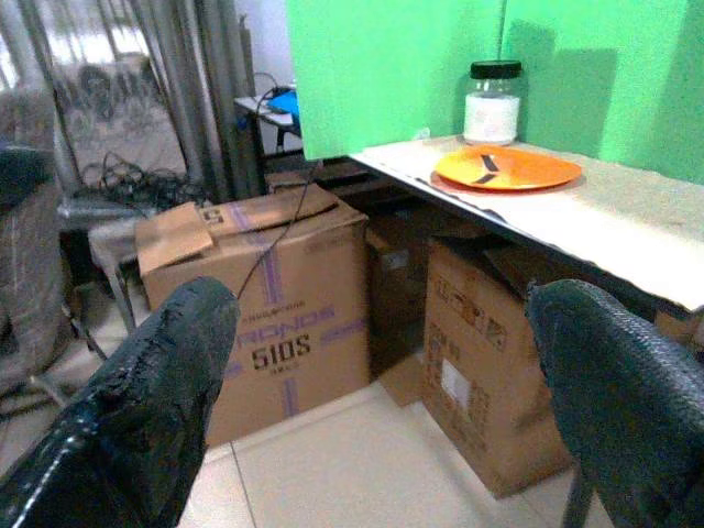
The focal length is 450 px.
| closer one (the surface at (x=586, y=197), the surface at (x=356, y=403)) | the surface at (x=586, y=197) |
| camera range to the surface at (x=79, y=119) | 139.7 cm |
| distance camera to the surface at (x=477, y=457) | 94.0 cm |
| estimated depth of the surface at (x=278, y=201) | 115.1 cm |
| est. distance the surface at (x=586, y=197) to the surface at (x=96, y=242) | 118.4 cm |
| the surface at (x=372, y=106) observed depth | 87.6 cm |
